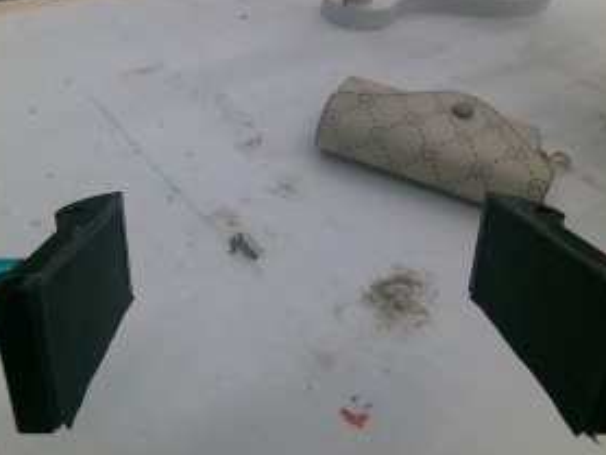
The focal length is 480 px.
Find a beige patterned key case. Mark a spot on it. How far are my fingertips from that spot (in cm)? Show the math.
Where the fingertips would meet: pixel (299, 247), depth ≈ 11.4 cm
Beige patterned key case: pixel (434, 136), depth ≈ 22.2 cm
Ahead = object depth - fingertip depth = 22.2 - 11.4 = 10.8 cm
Right of the fingertips ≈ 7.3 cm
Down from the fingertips ≈ -4.5 cm
Total distance = √(ahead² + right² + down²) = √(10.8² + 7.3² + (-4.5)²) = 13.8 cm
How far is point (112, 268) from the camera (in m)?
0.095
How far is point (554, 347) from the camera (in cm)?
8.0
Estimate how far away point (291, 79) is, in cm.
30.4
